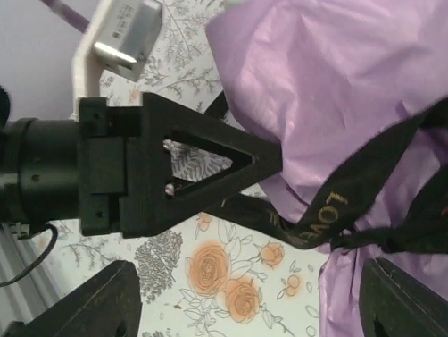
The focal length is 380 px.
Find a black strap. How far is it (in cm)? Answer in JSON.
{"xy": [427, 235], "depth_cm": 17.1}
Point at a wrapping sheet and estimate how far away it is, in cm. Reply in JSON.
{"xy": [399, 16], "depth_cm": 18.7}
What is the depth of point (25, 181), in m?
0.189
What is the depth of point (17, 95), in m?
0.512
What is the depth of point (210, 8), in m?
0.449
